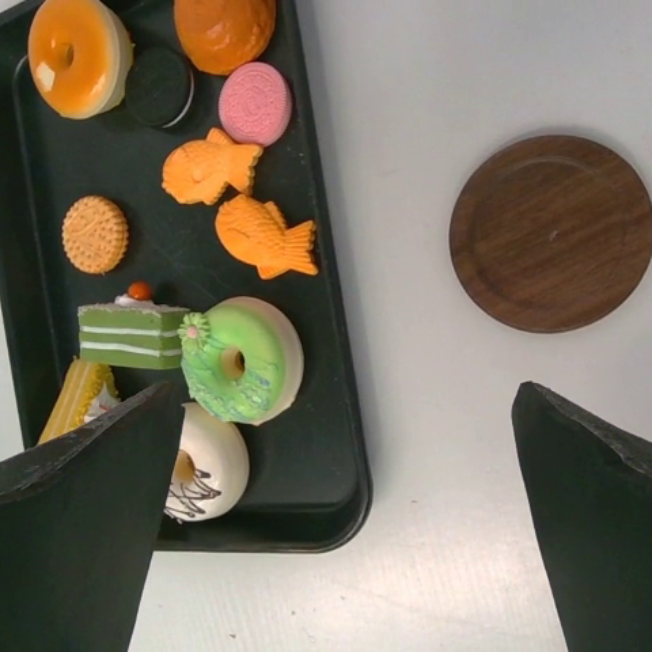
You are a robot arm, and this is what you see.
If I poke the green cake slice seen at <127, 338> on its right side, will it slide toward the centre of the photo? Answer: No
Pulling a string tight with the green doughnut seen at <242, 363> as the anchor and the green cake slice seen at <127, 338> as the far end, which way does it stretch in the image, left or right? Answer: Left
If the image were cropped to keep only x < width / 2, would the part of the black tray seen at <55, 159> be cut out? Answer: No
